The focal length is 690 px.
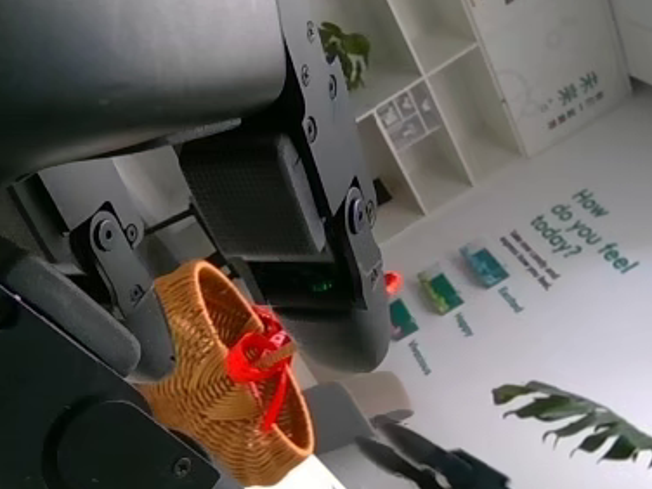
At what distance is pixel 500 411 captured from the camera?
10.467 feet

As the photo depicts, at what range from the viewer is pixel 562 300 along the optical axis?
3.451 meters

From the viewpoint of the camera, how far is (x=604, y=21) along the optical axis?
4090mm

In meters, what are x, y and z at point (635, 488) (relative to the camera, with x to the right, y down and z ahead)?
(1.188, 0.940, 2.671)

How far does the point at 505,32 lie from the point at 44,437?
13.727ft

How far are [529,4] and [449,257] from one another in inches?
57.37

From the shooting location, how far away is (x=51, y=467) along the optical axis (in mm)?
96

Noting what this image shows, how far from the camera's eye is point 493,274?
378.2 cm

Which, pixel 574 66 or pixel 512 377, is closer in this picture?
pixel 512 377

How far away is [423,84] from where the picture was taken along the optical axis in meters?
4.157

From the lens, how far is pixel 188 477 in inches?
4.40

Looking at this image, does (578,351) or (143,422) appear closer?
(143,422)

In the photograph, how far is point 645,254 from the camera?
3.403 meters

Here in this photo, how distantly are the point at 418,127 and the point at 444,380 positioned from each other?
1627 mm

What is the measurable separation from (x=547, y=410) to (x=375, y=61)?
2.857m

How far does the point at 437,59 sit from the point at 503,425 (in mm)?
2095

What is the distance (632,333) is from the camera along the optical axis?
3147 millimetres

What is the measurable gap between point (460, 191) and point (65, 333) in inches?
172.94

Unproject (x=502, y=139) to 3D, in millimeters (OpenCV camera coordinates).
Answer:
(1089, -649, 4418)

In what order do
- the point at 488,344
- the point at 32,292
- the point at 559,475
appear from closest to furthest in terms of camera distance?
the point at 32,292, the point at 559,475, the point at 488,344

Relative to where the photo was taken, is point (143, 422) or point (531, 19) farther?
point (531, 19)

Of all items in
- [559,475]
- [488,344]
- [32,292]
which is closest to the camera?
[32,292]

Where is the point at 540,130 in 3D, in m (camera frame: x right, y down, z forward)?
(1.281, -0.679, 4.281)
